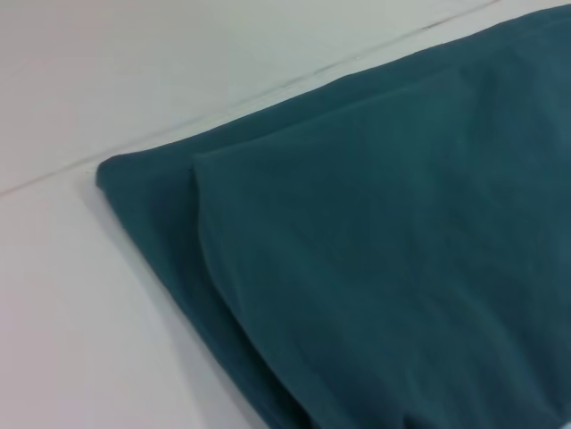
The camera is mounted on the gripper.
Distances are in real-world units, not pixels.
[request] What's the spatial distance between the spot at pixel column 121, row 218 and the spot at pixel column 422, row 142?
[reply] 17.7 cm
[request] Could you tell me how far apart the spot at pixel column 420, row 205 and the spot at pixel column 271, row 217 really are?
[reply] 8.0 cm
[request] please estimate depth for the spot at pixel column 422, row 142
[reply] 32.3 cm
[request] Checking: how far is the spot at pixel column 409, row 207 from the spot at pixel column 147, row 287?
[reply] 14.0 cm
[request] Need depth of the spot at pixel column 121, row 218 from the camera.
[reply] 28.1 cm
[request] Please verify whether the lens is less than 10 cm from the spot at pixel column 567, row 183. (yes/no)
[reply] No
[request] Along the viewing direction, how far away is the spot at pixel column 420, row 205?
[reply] 29.0 cm
